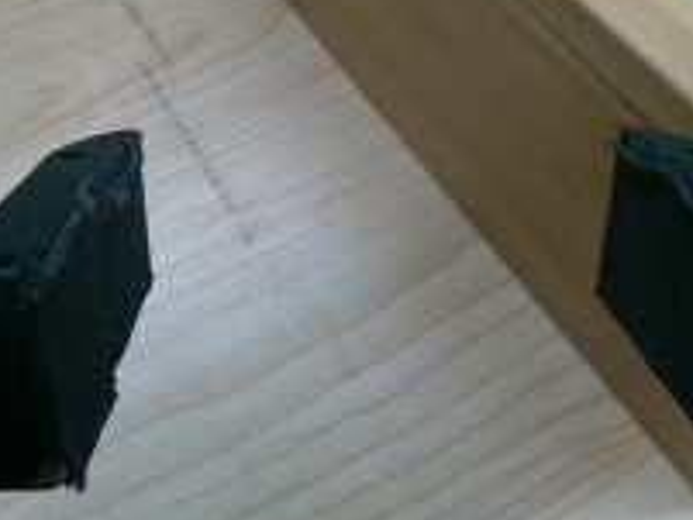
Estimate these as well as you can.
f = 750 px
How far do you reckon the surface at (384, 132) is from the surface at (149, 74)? 0.077m
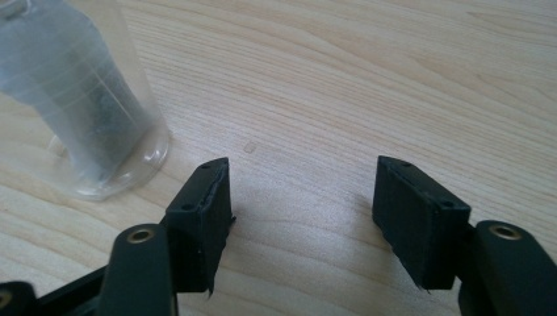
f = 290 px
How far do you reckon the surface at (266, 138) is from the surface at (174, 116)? 0.045m
